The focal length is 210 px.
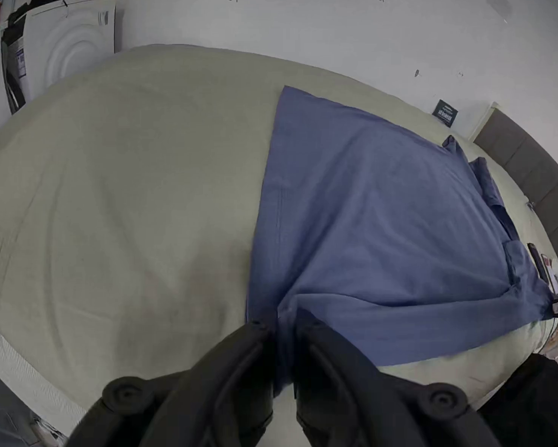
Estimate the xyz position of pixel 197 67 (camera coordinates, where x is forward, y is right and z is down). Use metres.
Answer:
(0.449, -0.223, -0.417)

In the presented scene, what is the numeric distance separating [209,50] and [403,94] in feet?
3.25

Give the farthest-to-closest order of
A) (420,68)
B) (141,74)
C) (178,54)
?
1. (420,68)
2. (178,54)
3. (141,74)

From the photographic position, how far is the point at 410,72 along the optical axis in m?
0.79

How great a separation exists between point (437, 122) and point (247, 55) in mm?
981

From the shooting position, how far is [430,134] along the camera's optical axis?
550 millimetres

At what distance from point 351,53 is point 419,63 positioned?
38.3cm

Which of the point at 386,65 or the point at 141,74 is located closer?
the point at 141,74

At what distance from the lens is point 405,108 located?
728 millimetres

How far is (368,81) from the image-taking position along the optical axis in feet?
2.85

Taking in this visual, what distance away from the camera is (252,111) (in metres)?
0.31

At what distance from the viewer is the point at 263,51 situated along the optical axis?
801 mm

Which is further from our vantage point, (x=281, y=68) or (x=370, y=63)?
(x=370, y=63)

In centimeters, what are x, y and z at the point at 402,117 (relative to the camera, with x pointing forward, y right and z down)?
(56.4, 40.1, -34.6)

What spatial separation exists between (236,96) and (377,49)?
91.2 centimetres

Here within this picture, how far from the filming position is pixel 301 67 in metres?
0.72

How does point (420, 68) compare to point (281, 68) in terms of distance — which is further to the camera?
point (420, 68)

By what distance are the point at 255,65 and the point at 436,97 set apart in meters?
1.03

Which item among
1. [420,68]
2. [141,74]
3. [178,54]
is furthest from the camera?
[420,68]

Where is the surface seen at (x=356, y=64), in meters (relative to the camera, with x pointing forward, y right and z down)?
(0.810, 0.371, -0.780)

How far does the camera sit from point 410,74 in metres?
0.80

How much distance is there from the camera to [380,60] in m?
0.77

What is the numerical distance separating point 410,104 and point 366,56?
1.220 ft
